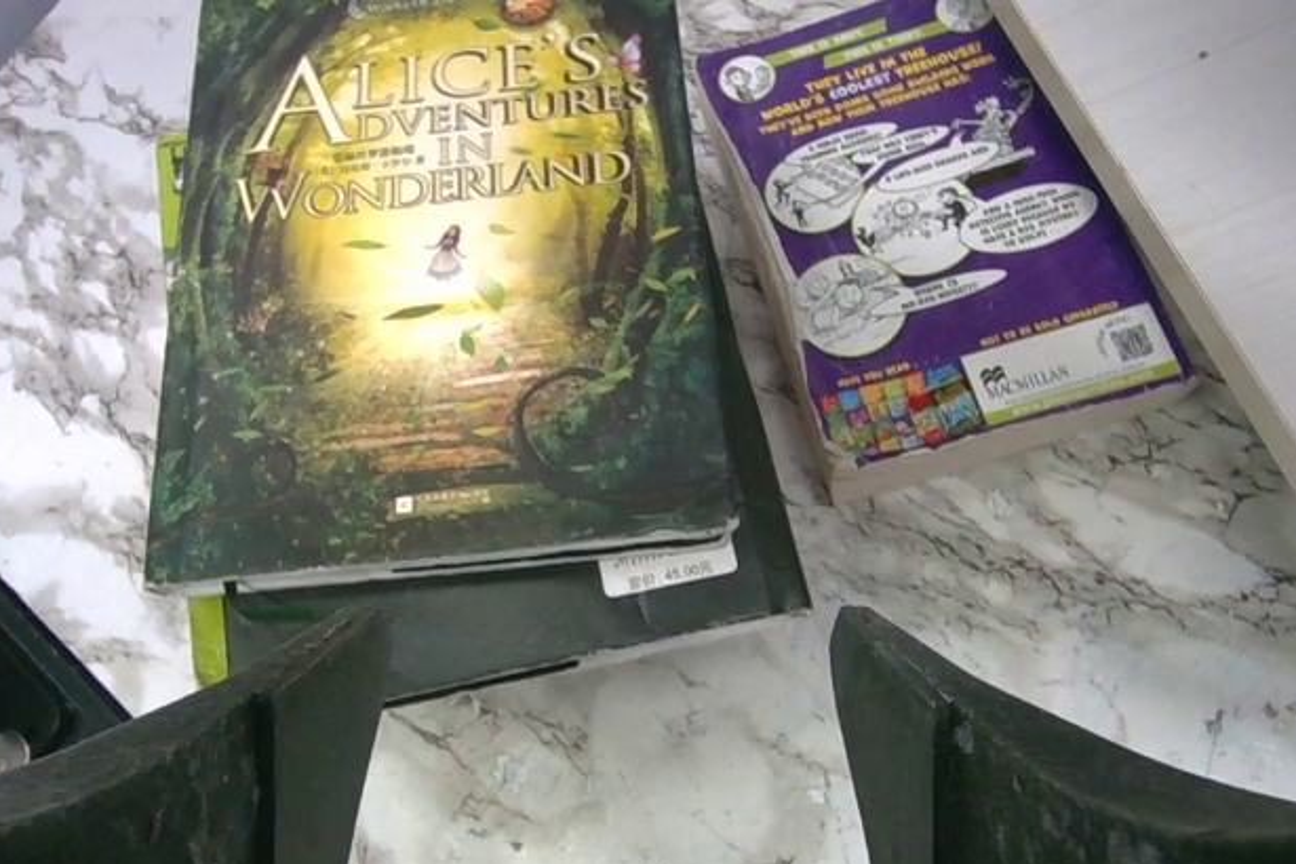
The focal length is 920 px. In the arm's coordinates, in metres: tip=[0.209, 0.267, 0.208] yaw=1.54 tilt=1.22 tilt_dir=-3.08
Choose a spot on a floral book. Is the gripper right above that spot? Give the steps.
Floral book: at (443, 369)
Going straight down, the gripper lands at: (757, 735)
Error right in the image ~ -0.061 m
Error up in the image ~ 0.083 m
Image right, in the arm's axes = (cos(yaw), sin(yaw)) = (cos(1.54), sin(1.54)) = (0.031, 1.000)
Image up, in the arm's axes = (-sin(yaw), cos(yaw)) = (-1.000, 0.031)
Move = error right * image right + error up * image up = -0.061 * (0.031, 1.000) + 0.083 * (-1.000, 0.031) = (-0.085, -0.058) m
New position = tip + move = (0.209, 0.267) + (-0.085, -0.058) = (0.124, 0.209) m
Distance to move = sqrt((-0.085)**2 + (-0.058)**2) = 0.103 m
Lined up (within 0.02 m)? 0.103 >= 0.02, so no
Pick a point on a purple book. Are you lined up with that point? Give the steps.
Purple book: at (964, 300)
Going straight down, the gripper lands at: (757, 735)
Error right in the image ~ 0.087 m
Error up in the image ~ 0.148 m
Image right, in the arm's axes = (cos(yaw), sin(yaw)) = (cos(1.54), sin(1.54)) = (0.031, 1.000)
Image up, in the arm's axes = (-sin(yaw), cos(yaw)) = (-1.000, 0.031)
Move = error right * image right + error up * image up = 0.087 * (0.031, 1.000) + 0.148 * (-1.000, 0.031) = (-0.145, 0.092) m
New position = tip + move = (0.209, 0.267) + (-0.145, 0.092) = (0.064, 0.359) m
Distance to move = sqrt((-0.145)**2 + 0.092**2) = 0.172 m
Lined up (within 0.02 m)? 0.172 >= 0.02, so no
